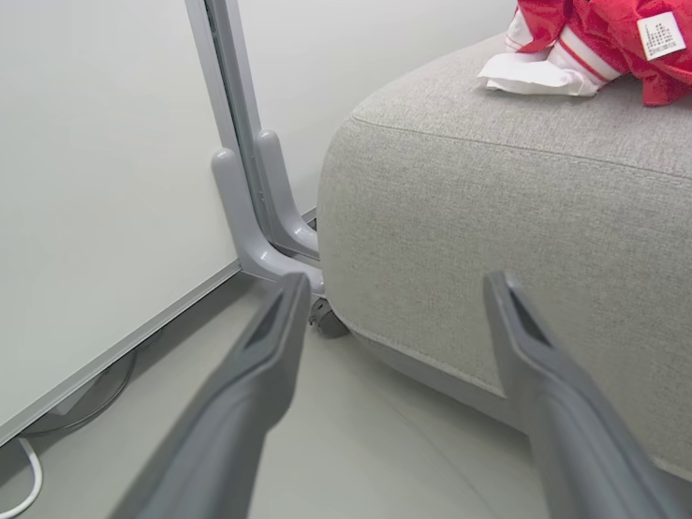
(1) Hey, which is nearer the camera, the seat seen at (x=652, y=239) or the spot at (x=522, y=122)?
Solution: The seat seen at (x=652, y=239).
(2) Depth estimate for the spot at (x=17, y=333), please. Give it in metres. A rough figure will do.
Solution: 0.49 m.
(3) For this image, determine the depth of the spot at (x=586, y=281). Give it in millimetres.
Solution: 285 mm.
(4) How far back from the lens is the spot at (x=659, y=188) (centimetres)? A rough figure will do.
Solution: 25 cm.
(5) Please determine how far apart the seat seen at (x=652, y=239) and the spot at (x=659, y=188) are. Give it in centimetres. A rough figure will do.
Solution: 3 cm.
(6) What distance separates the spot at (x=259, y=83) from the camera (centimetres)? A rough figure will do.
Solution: 64 cm.
